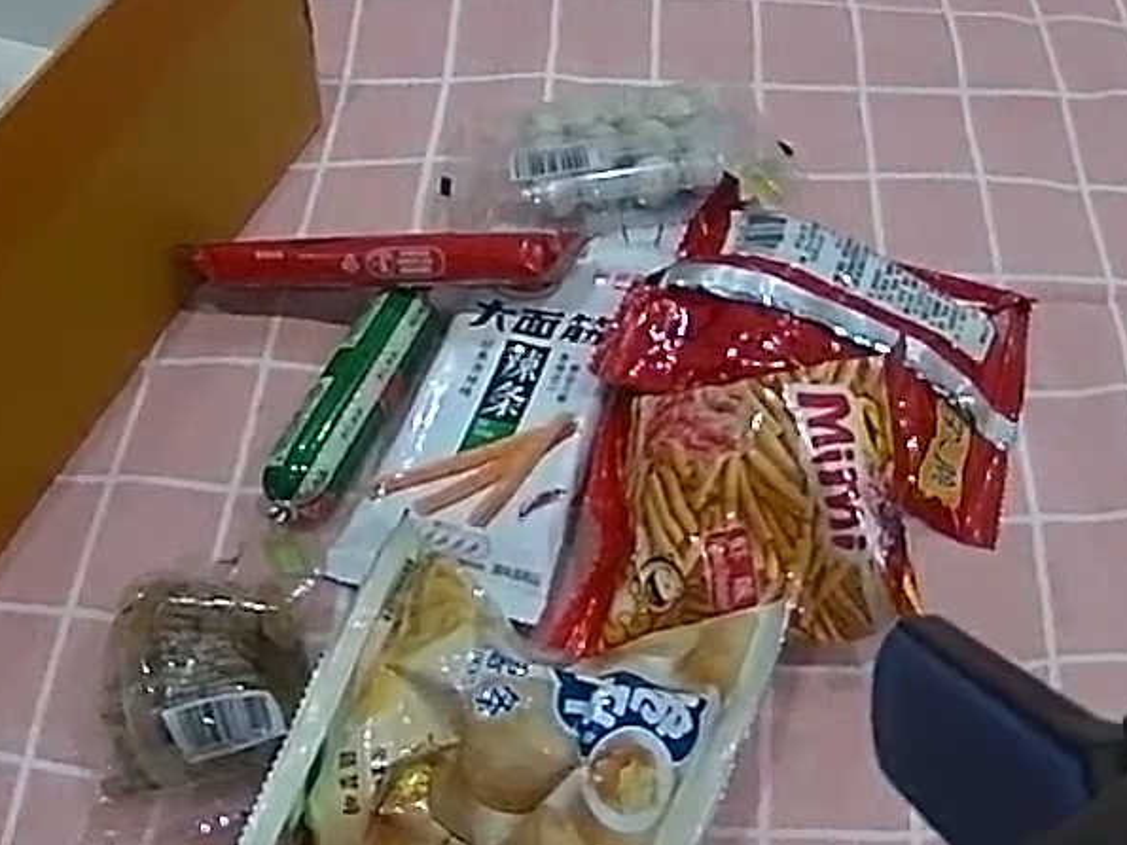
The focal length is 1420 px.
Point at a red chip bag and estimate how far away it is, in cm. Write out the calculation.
Position in the image: (762, 288)
Endpoints: (663, 271), (1016, 430)
Apparent size = √((1016 - 663)² + (430 - 271)²) = 387 px
Real size ≈ 11.3 cm
Depth = focal length × real size / apparent size = 1420 × 11.3 / 387 = 41.5 cm
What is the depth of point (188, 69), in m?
0.423
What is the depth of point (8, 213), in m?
0.363
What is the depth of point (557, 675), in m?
0.287
